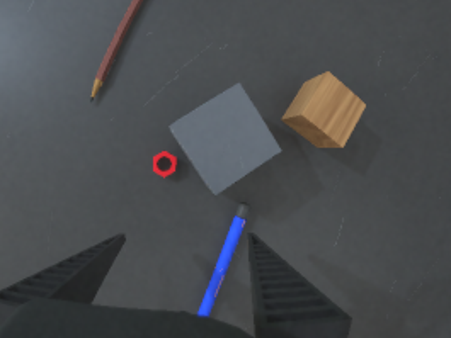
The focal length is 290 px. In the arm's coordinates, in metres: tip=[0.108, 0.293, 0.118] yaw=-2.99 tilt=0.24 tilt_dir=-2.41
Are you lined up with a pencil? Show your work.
Pencil: at (128, 21)
Where the gripper would land: (181, 217)
Error right in the picture ≈ -0.037 m
Error up in the picture ≈ 0.147 m
Picture right, in the arm's axes = (cos(yaw), sin(yaw)) = (cos(-2.99), sin(-2.99)) = (-0.989, -0.151)
Picture up, in the arm's axes = (-sin(yaw), cos(yaw)) = (0.151, -0.989)
Move = error right * picture right + error up * picture up = -0.037 * (-0.989, -0.151) + 0.147 * (0.151, -0.989) = (0.059, -0.140) m
Goal = tip + move = (0.108, 0.293) + (0.059, -0.140) = (0.167, 0.153) m
Length of the move = sqrt(0.059^2 + (-0.140)^2) = 0.152 m
Lined up (within 0.02 m)? 0.152 >= 0.02, so no
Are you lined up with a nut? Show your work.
Nut: at (159, 170)
Where the gripper would land: (181, 217)
Error right in the picture ≈ -0.015 m
Error up in the picture ≈ 0.036 m
Picture right, in the arm's axes = (cos(yaw), sin(yaw)) = (cos(-2.99), sin(-2.99)) = (-0.989, -0.151)
Picture up, in the arm's axes = (-sin(yaw), cos(yaw)) = (0.151, -0.989)
Move = error right * picture right + error up * picture up = -0.015 * (-0.989, -0.151) + 0.036 * (0.151, -0.989) = (0.020, -0.033) m
Goal = tip + move = (0.108, 0.293) + (0.020, -0.033) = (0.128, 0.260) m
Length of the move = sqrt(0.020^2 + (-0.033)^2) = 0.039 m
Lined up (within 0.02 m)? 0.039 >= 0.02, so no
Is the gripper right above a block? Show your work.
Block: at (225, 138)
Where the gripper would land: (181, 217)
Error right in the picture ≈ 0.026 m
Error up in the picture ≈ 0.055 m
Picture right, in the arm's axes = (cos(yaw), sin(yaw)) = (cos(-2.99), sin(-2.99)) = (-0.989, -0.151)
Picture up, in the arm's axes = (-sin(yaw), cos(yaw)) = (0.151, -0.989)
Move = error right * picture right + error up * picture up = 0.026 * (-0.989, -0.151) + 0.055 * (0.151, -0.989) = (-0.017, -0.058) m
Goal = tip + move = (0.108, 0.293) + (-0.017, -0.058) = (0.091, 0.235) m
Length of the move = sqrt((-0.017)^2 + (-0.058)^2) = 0.060 m
Lined up (within 0.02 m)? 0.060 >= 0.02, so no
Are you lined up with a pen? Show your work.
Pen: at (225, 259)
Where the gripper would land: (181, 217)
Error right in the picture ≈ 0.029 m
Error up in the picture ≈ -0.033 m
Picture right, in the arm's axes = (cos(yaw), sin(yaw)) = (cos(-2.99), sin(-2.99)) = (-0.989, -0.151)
Picture up, in the arm's axes = (-sin(yaw), cos(yaw)) = (0.151, -0.989)
Move = error right * picture right + error up * picture up = 0.029 * (-0.989, -0.151) + (-0.033) * (0.151, -0.989) = (-0.034, 0.028) m
Goal = tip + move = (0.108, 0.293) + (-0.034, 0.028) = (0.074, 0.321) m
Length of the move = sqrt((-0.034)^2 + 0.028^2) = 0.044 m
Lined up (within 0.02 m)? 0.044 >= 0.02, so no
